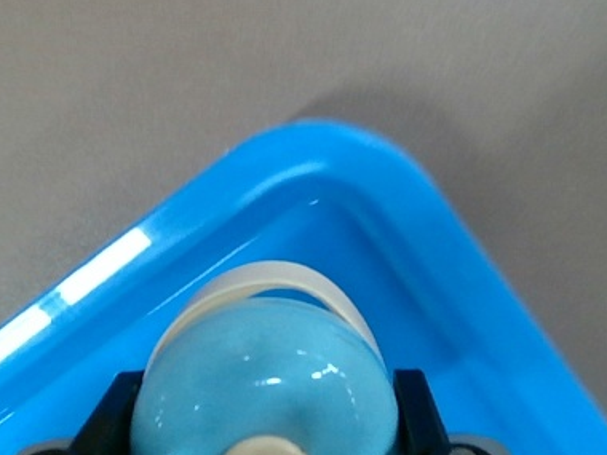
**Verify: the point at <416, 136> has smaller depth from the camera than the point at <313, 348>.**
no

**Depth estimate for the point at <262, 380>, please.**
0.114 m

**Measure the point at <313, 348> to the point at <262, 380>, straight line.**
0.011 m

**how far away is the point at <249, 411> from the camera in this shot**
0.114 m

**the depth at the point at <18, 227>?**
0.207 m

**Please give distance of the point at <39, 284> from the point at <416, 136>.**
0.134 m

**quick q: the point at <39, 284> under 0.5 m from the cam?**
yes

**What is the depth value of the point at <595, 393>?**
0.197 m

